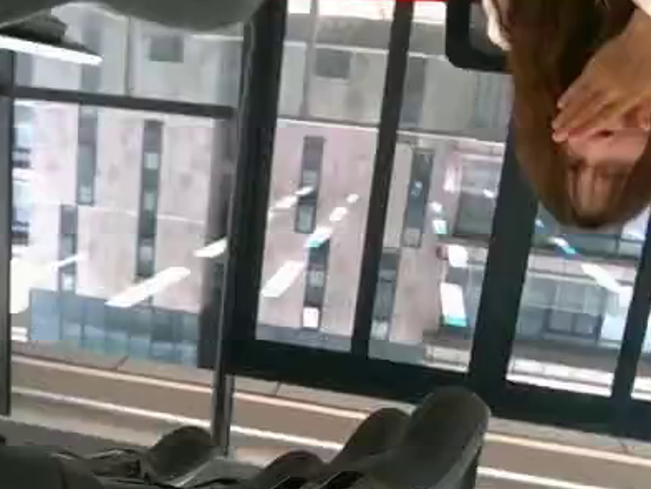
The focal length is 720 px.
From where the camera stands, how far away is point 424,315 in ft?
10.39

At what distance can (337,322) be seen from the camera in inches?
127.17

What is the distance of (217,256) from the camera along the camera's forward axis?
326.1 cm

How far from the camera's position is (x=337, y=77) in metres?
3.10

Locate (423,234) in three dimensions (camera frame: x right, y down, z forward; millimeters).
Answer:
(413, -38, 3128)

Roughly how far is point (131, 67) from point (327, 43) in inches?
34.31

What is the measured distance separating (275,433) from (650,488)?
1.65m

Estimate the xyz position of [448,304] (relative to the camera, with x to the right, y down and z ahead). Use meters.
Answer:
(0.525, 0.264, 3.146)

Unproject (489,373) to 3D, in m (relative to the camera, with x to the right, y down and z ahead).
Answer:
(0.708, 0.568, 3.144)

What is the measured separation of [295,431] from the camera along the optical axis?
3.32m

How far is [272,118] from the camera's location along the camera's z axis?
3.15 metres

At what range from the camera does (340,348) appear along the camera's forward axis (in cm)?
324.4

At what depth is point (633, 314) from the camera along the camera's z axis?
304.8 centimetres

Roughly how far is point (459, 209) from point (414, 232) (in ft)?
0.69

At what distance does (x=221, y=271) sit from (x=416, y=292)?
0.89m

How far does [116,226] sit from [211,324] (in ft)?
2.07

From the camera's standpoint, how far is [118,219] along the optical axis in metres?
3.29

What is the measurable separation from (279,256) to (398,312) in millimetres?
587
